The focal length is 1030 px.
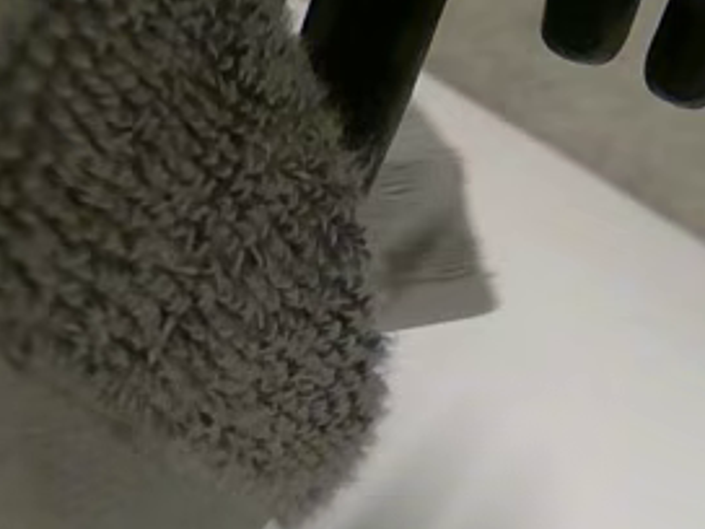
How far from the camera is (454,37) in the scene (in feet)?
2.287

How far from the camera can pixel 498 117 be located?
0.689 meters

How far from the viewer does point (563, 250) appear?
563 mm

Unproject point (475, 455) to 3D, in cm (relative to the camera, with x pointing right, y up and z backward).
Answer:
(4.6, -7.3, -39.0)

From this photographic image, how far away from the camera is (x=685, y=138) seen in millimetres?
655

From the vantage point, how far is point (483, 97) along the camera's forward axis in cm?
69.7

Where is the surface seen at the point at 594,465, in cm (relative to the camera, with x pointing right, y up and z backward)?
(9.8, -8.2, -41.9)

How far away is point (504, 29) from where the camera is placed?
2.239ft

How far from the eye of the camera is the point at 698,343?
0.540 meters

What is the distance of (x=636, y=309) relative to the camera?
54.3 centimetres

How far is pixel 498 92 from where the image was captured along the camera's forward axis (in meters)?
0.693
